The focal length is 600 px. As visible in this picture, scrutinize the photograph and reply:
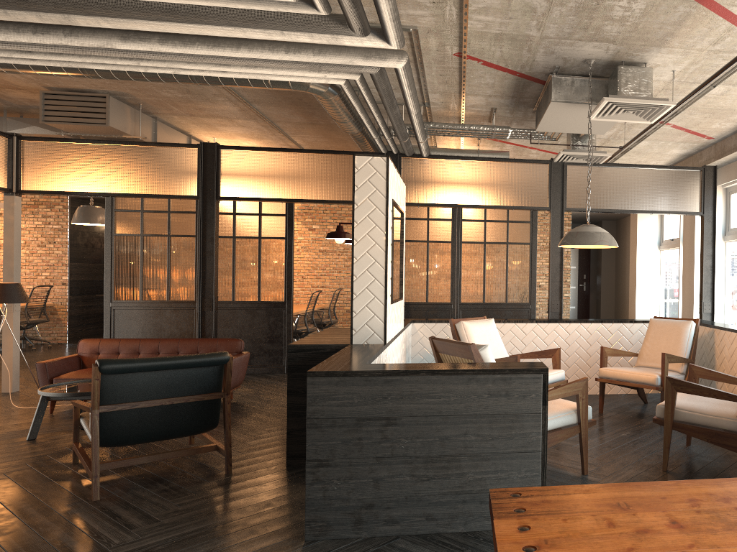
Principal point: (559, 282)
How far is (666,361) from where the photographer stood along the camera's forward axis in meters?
5.32

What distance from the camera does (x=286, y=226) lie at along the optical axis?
7801 mm

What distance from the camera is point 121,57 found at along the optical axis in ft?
13.3

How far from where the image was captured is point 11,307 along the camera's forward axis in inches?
250

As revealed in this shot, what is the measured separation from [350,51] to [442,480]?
9.16ft

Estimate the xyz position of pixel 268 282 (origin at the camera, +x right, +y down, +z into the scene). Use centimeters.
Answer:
(-377, 0, 779)

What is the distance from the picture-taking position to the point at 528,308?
27.3ft

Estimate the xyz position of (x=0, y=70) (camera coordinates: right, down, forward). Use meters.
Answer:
(-4.07, -1.55, 4.36)

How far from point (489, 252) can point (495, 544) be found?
23.6 ft

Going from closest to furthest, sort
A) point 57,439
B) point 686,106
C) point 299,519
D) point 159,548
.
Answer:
1. point 159,548
2. point 299,519
3. point 57,439
4. point 686,106

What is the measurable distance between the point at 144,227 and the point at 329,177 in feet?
8.89

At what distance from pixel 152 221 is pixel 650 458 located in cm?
695

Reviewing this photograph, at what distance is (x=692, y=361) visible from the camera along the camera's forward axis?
229 inches

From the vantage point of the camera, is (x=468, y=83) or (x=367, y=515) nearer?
(x=367, y=515)

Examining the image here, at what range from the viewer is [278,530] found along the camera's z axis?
3.02 meters

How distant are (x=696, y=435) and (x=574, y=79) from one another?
323 cm

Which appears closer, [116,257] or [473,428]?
[473,428]

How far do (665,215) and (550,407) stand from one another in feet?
25.7

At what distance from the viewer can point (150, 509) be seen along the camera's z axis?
3.25 metres

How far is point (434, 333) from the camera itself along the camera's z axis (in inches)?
251

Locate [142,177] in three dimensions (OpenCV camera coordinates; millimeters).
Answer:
(-4571, -1146, 6581)

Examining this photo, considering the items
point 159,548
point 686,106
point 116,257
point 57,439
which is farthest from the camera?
point 116,257

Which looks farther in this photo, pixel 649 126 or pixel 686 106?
pixel 686 106
